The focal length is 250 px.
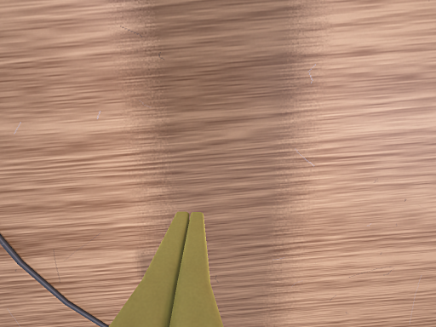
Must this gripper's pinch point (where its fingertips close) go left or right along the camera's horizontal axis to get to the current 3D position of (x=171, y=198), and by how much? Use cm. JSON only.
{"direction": "left", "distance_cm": 2.0}

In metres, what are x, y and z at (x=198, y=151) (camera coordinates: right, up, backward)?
(-0.012, 0.007, -0.156)

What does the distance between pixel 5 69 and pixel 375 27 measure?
0.20 meters

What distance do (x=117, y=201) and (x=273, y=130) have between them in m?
0.11

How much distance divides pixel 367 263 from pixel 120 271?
0.20 meters

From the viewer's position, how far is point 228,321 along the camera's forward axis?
22.6 centimetres

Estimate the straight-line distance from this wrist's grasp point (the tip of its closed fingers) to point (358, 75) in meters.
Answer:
0.12

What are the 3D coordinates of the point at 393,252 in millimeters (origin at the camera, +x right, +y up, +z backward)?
(138, -70, -197)

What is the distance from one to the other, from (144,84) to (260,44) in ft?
0.22

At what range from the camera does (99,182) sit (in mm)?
162

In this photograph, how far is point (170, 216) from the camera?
176 millimetres

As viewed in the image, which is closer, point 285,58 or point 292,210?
point 285,58

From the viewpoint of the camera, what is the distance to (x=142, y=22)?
0.12 metres

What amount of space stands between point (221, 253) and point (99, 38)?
161 millimetres

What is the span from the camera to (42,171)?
0.16 metres

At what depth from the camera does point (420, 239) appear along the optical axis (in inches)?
7.55

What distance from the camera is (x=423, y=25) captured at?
130 mm

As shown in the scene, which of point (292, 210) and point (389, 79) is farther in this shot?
point (292, 210)

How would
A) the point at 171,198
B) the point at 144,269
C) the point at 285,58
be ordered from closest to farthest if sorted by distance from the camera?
the point at 285,58 < the point at 171,198 < the point at 144,269

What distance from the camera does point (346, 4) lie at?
12.5 cm

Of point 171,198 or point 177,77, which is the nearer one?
point 177,77

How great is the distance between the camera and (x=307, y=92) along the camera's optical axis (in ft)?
0.47

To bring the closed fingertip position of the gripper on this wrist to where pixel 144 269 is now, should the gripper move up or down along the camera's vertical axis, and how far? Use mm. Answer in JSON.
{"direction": "down", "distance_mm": 60}

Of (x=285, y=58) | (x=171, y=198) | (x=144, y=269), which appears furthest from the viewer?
(x=144, y=269)

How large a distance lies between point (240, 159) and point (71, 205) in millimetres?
118

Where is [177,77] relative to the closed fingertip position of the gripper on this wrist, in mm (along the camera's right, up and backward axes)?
(-10, 70, -32)

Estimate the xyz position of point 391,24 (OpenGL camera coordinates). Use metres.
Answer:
(0.090, 0.072, -0.129)
